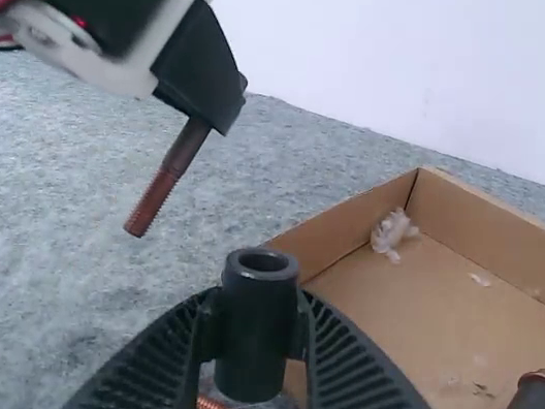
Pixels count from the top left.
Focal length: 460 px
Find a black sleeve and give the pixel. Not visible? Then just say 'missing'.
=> column 256, row 342
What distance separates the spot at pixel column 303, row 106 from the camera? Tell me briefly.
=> Estimated at 49.6 centimeters.
